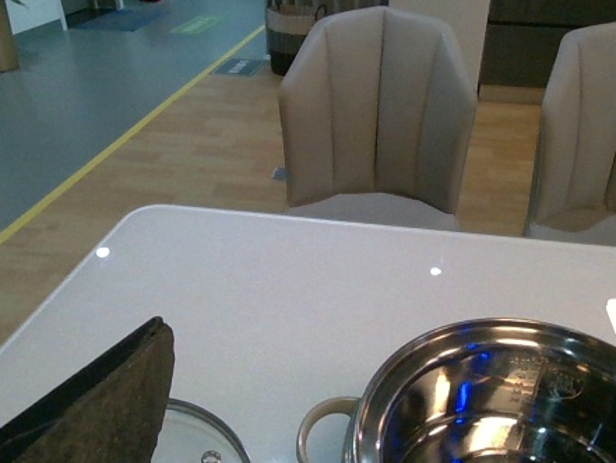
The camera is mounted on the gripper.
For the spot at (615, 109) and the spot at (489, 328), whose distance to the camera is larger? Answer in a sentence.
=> It would be the spot at (615, 109).
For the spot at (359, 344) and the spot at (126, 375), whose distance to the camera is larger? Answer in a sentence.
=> It would be the spot at (359, 344).
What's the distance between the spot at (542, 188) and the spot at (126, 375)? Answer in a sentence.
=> They're about 135 centimetres apart.
